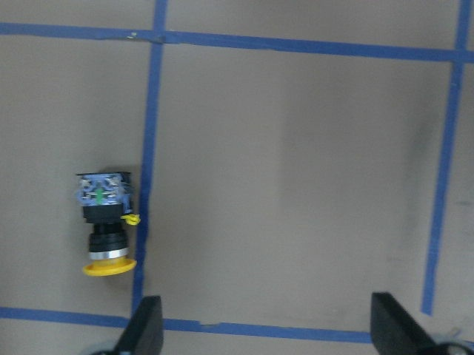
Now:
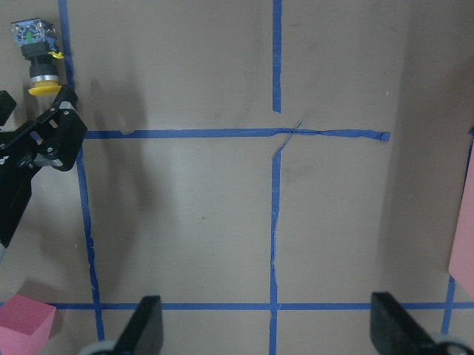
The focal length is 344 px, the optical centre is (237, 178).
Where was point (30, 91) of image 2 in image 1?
[85, 271]
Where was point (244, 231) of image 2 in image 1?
out of view
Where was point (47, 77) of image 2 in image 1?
[113, 253]
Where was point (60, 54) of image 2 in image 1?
[136, 218]
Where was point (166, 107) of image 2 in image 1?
[270, 295]
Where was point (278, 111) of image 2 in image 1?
[428, 313]
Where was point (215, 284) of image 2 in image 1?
out of view
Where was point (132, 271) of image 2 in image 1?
out of view
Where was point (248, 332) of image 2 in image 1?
out of view
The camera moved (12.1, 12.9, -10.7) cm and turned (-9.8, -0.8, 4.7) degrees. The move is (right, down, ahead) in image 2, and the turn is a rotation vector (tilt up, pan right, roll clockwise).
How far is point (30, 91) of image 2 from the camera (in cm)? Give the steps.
In image 1: (85, 271)
Lens distortion: small
Without the rotation = (85, 271) rotated by (9.8, 0.8, -4.7) degrees = (101, 221)
Parallax in y = 221 - 91 = 130 px
Pixels from centre = 221 - 178 = 43 px
Depth = (focal length · move down - pixels from centre · move ahead) / parallax = (344 · 12.9 - 43 · (-10.7)) / 130 = (4437.6 - (-460.1)) / 130 = 4897.7 / 130 = 37.7 cm
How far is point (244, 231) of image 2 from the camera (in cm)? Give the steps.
In image 1: out of view, so can't triangulate
Estimated depth ≈ 44.0 cm
